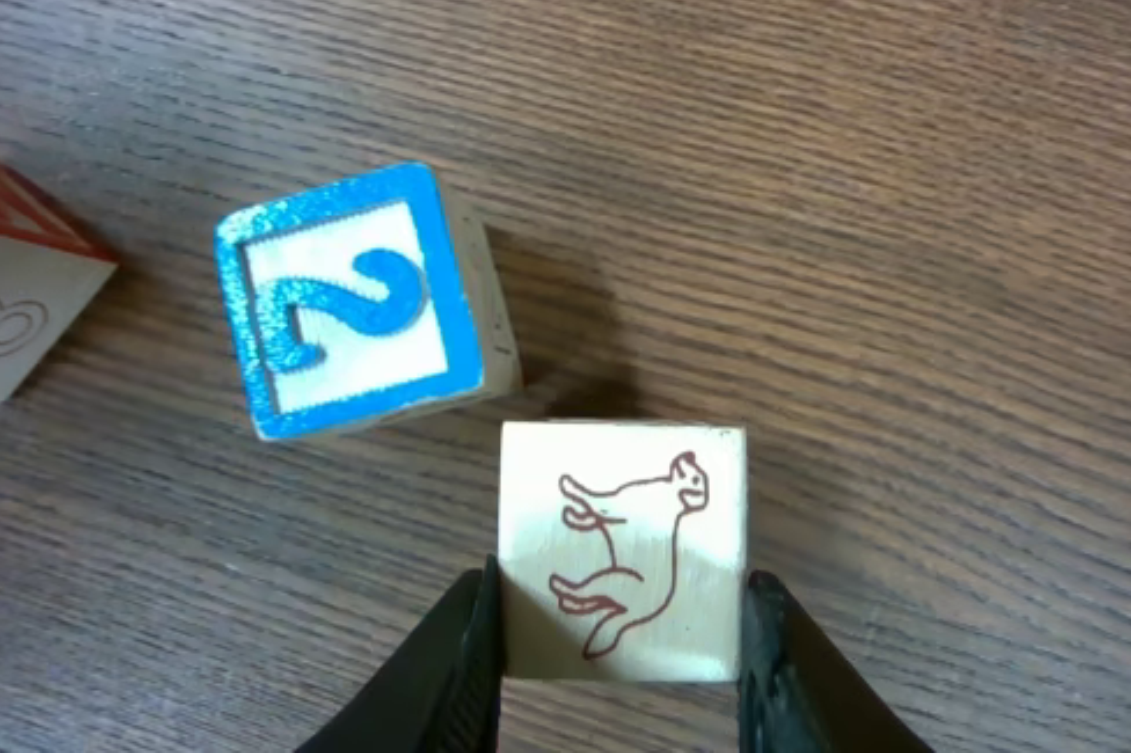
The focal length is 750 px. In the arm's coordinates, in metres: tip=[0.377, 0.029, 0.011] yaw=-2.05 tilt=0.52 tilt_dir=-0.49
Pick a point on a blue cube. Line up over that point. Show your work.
Blue cube: pixel (346, 302)
Going straight down, the gripper lands at: (621, 610)
Error right in the picture ≈ -0.034 m
Error up in the picture ≈ 0.039 m
Picture right, in the arm's axes = (cos(yaw), sin(yaw)) = (cos(-2.05), sin(-2.05)) = (-0.461, -0.887)
Picture up, in the arm's axes = (-sin(yaw), cos(yaw)) = (0.887, -0.461)
Move = error right × picture right + error up × picture up = -0.034 × (-0.461, -0.887) + 0.039 × (0.887, -0.461) = (0.050, 0.012) m
New position = tip + move = (0.377, 0.029) + (0.050, 0.012) = (0.427, 0.041) m
Distance to move = √(0.050² + 0.012²) = 0.051 m
Lined up before moving (within 0.02 m)? 0.051 ≥ 0.02, so no
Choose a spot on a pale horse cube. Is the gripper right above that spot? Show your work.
Pale horse cube: pixel (622, 552)
Going straight down, the gripper lands at: (621, 610)
Error right in the picture ≈ 0.001 m
Error up in the picture ≈ 0.009 m
Picture right, in the arm's axes = (cos(yaw), sin(yaw)) = (cos(-2.05), sin(-2.05)) = (-0.461, -0.887)
Picture up, in the arm's axes = (-sin(yaw), cos(yaw)) = (0.887, -0.461)
Move = error right × picture right + error up × picture up = 0.001 × (-0.461, -0.887) + 0.009 × (0.887, -0.461) = (0.008, -0.005) m
New position = tip + move = (0.377, 0.029) + (0.008, -0.005) = (0.385, 0.024) m
Distance to move = √(0.008² + (-0.005)²) = 0.009 m
Lined up (within 0.02 m)? 0.009 < 0.02, so yes
